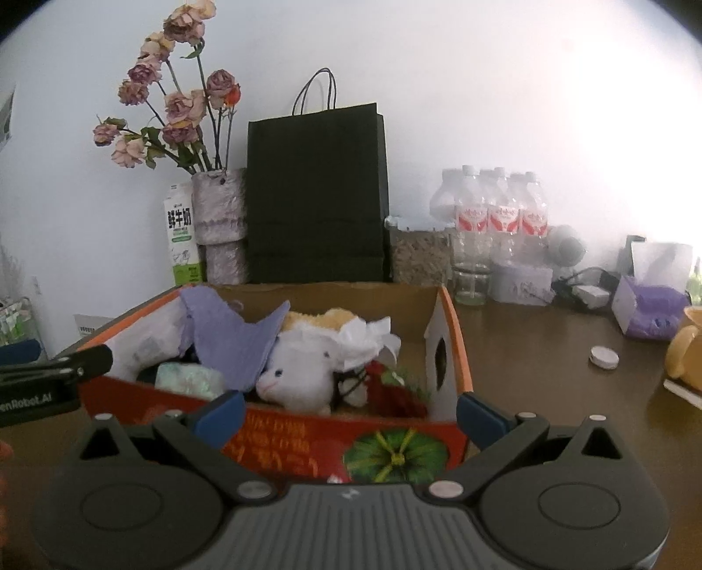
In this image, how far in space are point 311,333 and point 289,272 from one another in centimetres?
34.3

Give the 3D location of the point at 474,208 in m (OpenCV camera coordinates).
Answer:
(0.221, -0.196, 0.540)

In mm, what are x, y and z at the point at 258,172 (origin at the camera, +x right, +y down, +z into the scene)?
(-171, -263, 539)

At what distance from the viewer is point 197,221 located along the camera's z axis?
0.591 m

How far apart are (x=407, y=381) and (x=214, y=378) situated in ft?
0.490

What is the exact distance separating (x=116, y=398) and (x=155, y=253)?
730 mm

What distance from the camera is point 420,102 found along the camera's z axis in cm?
52.5

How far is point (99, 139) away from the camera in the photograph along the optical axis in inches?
18.43

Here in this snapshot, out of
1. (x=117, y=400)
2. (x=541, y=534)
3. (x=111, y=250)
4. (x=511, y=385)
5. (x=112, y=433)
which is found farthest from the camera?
(x=111, y=250)

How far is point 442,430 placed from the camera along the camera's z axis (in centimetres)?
15.4

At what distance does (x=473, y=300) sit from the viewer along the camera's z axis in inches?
19.62

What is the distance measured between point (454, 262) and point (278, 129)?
39.4 centimetres

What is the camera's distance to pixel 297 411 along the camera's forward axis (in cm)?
24.3

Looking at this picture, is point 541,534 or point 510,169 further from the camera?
point 510,169

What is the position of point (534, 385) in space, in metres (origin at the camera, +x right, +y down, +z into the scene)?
(0.185, 0.071, 0.289)

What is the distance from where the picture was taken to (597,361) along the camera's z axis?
1.002ft

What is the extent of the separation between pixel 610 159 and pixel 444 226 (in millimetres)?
435

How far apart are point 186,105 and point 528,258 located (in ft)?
2.198

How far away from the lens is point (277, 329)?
290 mm

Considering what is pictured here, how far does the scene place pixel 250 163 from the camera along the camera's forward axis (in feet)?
1.757

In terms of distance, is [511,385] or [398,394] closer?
[398,394]

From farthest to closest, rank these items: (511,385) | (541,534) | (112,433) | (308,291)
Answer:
1. (308,291)
2. (511,385)
3. (112,433)
4. (541,534)

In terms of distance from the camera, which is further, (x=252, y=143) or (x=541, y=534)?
(x=252, y=143)
